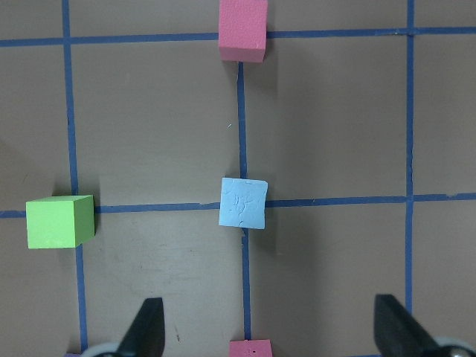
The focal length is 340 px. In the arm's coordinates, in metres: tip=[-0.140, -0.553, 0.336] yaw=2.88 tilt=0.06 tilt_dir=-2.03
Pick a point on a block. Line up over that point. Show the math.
Block: pixel (242, 26)
Where the gripper would land: (247, 211)
Gap right in the image ~ -0.004 m
Gap up in the image ~ 0.241 m
Image right, in the arm's axes = (cos(yaw), sin(yaw)) = (cos(2.88), sin(2.88)) = (-0.966, 0.259)
Image up, in the arm's axes = (-sin(yaw), cos(yaw)) = (-0.259, -0.966)
Move = gap right * image right + gap up * image up = -0.004 * (-0.966, 0.259) + 0.241 * (-0.259, -0.966) = (-0.059, -0.234) m
Goal = tip + move = (-0.140, -0.553) + (-0.059, -0.234) = (-0.199, -0.787) m
Distance to move = sqrt((-0.059)**2 + (-0.234)**2) = 0.241 m
Lined up before moving (within 0.02 m)? 0.241 >= 0.02, so no
